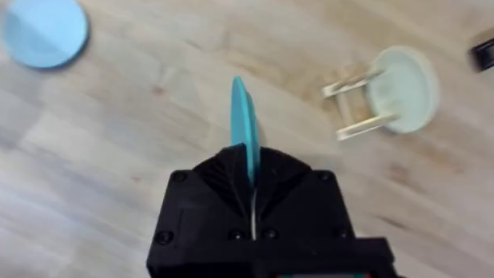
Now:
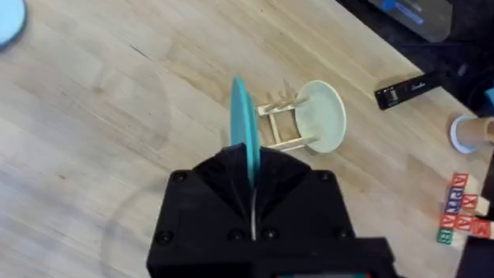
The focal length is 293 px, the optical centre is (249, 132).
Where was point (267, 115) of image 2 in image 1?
[334, 95]
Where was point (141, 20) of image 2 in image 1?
[192, 11]
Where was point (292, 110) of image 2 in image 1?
[366, 86]
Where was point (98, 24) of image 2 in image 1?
[151, 23]
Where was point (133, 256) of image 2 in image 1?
hidden
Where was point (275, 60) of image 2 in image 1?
[339, 31]
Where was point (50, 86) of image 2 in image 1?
[116, 92]
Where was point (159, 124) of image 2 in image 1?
[220, 117]
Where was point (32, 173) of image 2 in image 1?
[109, 177]
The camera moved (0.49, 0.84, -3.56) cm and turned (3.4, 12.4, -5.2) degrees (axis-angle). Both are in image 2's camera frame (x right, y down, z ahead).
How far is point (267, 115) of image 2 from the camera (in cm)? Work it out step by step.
Same point in image 1: (334, 95)
Lens distortion: small
With the camera's turn undone = (334, 95) rotated by (-3.4, -12.4, 5.2) degrees = (270, 118)
Disparity in x = 270 - 267 = 3 px, too small to triangulate
Estimated depth ~ 50.4 cm
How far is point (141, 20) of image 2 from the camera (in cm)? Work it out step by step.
Same point in image 1: (192, 11)
Lens distortion: small
With the camera's turn undone = (192, 11) rotated by (-3.4, -12.4, 5.2) degrees = (136, 16)
Disparity in x = 136 - 141 = -5 px, too small to triangulate
Estimated depth ~ 46.1 cm
